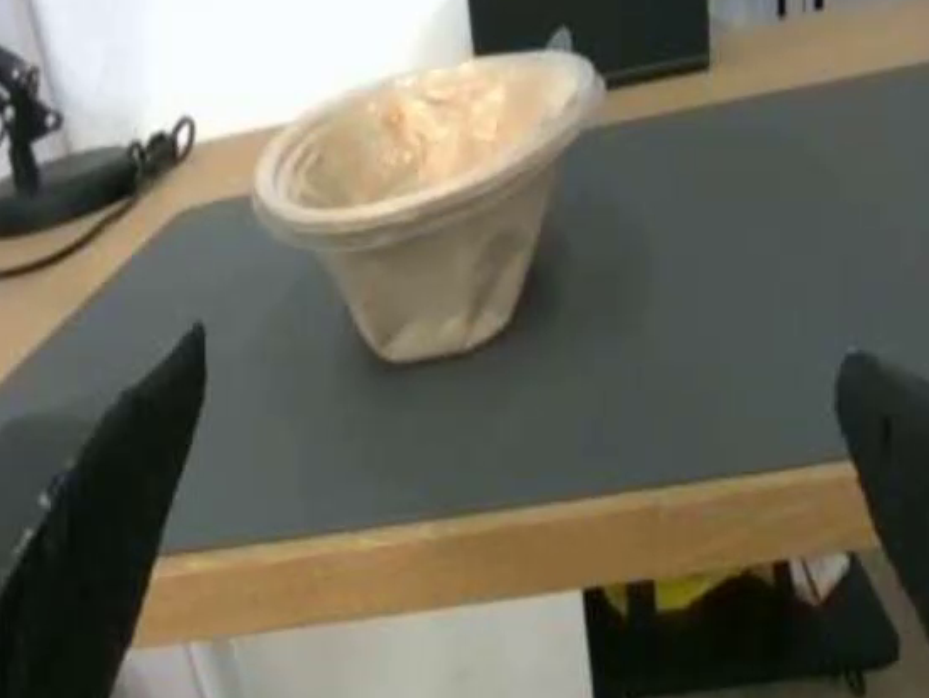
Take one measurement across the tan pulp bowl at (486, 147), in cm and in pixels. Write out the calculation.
Real size ≈ 14.9 cm
Edges: (335, 279), (586, 60)
Size in the image = sqrt((586 - 335)^2 + (279 - 60)^2) = 333 px
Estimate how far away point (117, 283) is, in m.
0.530
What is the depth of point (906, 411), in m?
0.104
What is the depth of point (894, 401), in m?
0.107
